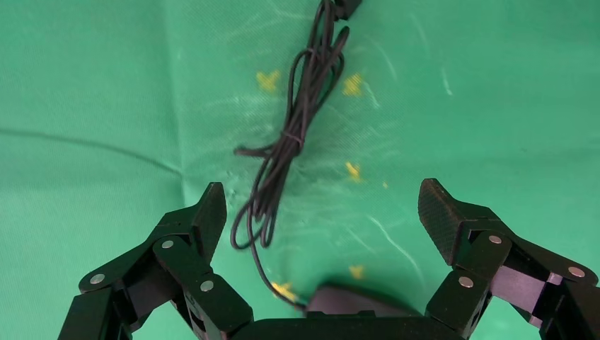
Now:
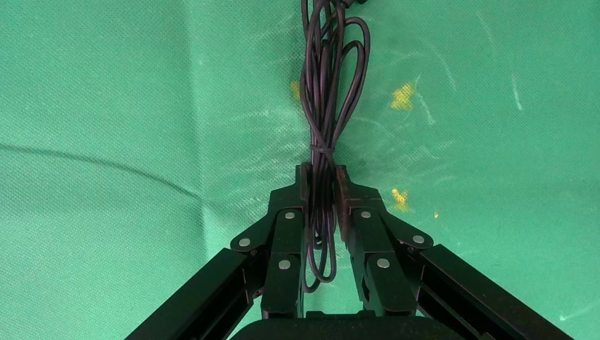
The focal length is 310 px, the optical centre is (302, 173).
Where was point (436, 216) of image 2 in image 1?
[385, 185]
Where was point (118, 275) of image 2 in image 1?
[109, 244]
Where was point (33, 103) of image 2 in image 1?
[28, 91]
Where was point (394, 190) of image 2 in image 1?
[348, 164]
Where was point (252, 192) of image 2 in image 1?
[226, 167]
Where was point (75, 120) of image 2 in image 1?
[67, 107]
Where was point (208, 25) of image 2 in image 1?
[183, 24]
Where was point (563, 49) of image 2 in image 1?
[481, 46]
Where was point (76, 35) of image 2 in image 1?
[67, 32]
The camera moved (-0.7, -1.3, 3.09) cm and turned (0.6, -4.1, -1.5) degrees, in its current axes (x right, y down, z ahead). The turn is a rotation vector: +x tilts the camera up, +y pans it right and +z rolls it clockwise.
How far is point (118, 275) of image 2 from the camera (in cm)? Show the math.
Match in image 1: (109, 244)
Lens distortion: small
Corrected for the turn = (109, 244) rotated by (-0.6, 4.1, 1.5) degrees = (136, 240)
Parallax in y = 240 - 275 = -35 px
Pixels from centre = 240 - 173 = 67 px
Depth = (focal length * move down - pixels from centre * move ahead) / parallax = (310 * (-1.3) - 67 * 3.09) / (-35) = (-403 - 207.03) / (-35) = -610.03 / (-35) = 17.4 cm
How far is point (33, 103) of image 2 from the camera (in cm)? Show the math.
Match in image 1: (28, 91)
Lens distortion: small
Corrected for the turn = (28, 91) rotated by (-0.6, 4.1, 1.5) degrees = (68, 93)
Parallax in x = 68 - 33 = 35 px
Pixels from centre = 68 - 302 = -234 px
Depth = (focal length * move right - pixels from centre * move ahead) / parallax = (310 * (-0.7) - (-234) * 3.09) / 35 = (-217 - (-723.06)) / 35 = 506.06 / 35 = 14.5 cm
